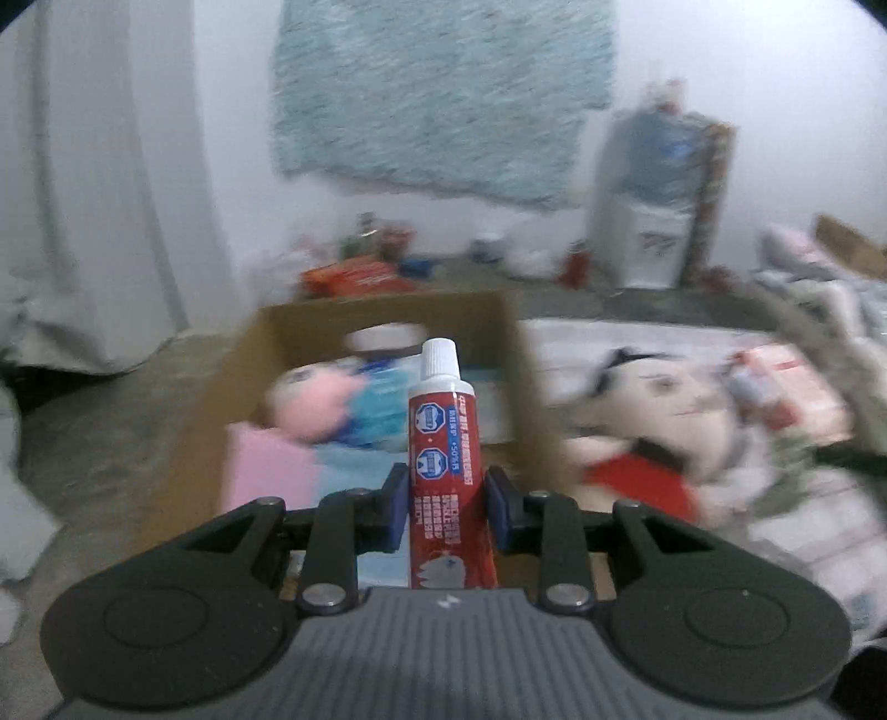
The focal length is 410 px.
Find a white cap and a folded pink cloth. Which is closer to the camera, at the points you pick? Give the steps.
White cap: at (440, 359), depth ≈ 16.0 cm
Folded pink cloth: at (269, 471), depth ≈ 31.5 cm
Depths: 16.0 < 31.5
Answer: white cap
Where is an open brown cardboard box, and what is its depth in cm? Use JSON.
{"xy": [521, 355], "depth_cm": 35.9}
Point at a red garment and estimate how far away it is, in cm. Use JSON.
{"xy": [641, 484], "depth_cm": 26.2}
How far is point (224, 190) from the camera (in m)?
1.05
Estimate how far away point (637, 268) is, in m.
1.50
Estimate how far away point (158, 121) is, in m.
0.79
